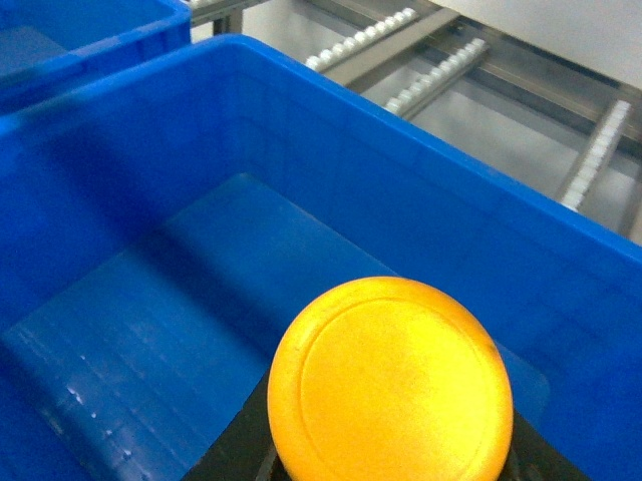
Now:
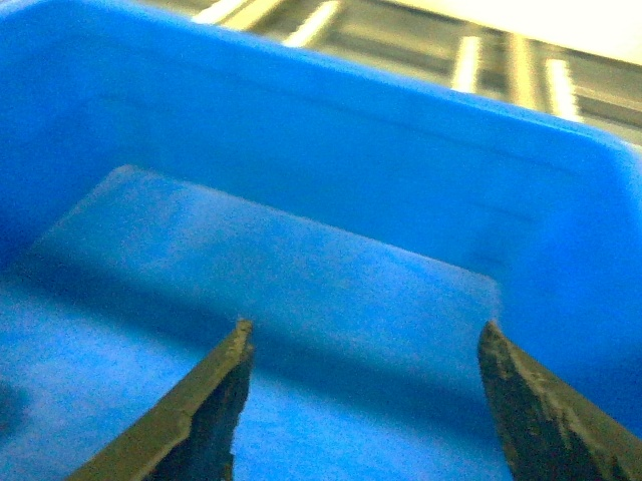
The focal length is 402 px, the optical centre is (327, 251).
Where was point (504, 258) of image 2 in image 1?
[561, 361]
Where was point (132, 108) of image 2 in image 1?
[262, 133]
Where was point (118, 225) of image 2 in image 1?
[226, 225]
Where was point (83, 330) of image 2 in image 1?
[176, 305]
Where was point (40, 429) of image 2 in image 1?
[127, 373]
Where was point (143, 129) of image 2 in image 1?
[267, 151]
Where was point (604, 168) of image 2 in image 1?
out of view
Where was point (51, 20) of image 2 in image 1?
[221, 58]
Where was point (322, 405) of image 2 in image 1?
hidden
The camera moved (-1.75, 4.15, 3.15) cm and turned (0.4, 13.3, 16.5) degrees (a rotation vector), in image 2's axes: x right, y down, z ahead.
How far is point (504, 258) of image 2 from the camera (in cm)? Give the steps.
In image 1: (561, 361)
Lens distortion: small
Without the rotation = (561, 361) rotated by (-0.4, -13.3, -16.5) degrees = (469, 301)
Disparity in y = 301 - 258 = 43 px
Pixels from centre = 301 - 251 = 50 px
Depth = (focal length · move down - pixels from centre · move ahead) / disparity = (402 · 4.15 - 50 · 3.15) / 43 = (1668.3 - 157.5) / 43 = 1510.8 / 43 = 35.1 cm
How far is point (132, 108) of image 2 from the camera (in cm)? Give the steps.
In image 1: (262, 133)
Lens distortion: small
Without the rotation = (262, 133) rotated by (-0.4, -13.3, -16.5) degrees = (128, 166)
Disparity in y = 166 - 108 = 58 px
Pixels from centre = 166 - 251 = -85 px
Depth = (focal length · move down - pixels from centre · move ahead) / disparity = (402 · 4.15 - (-85) · 3.15) / 58 = (1668.3 - (-267.75)) / 58 = 1936.05 / 58 = 33.4 cm
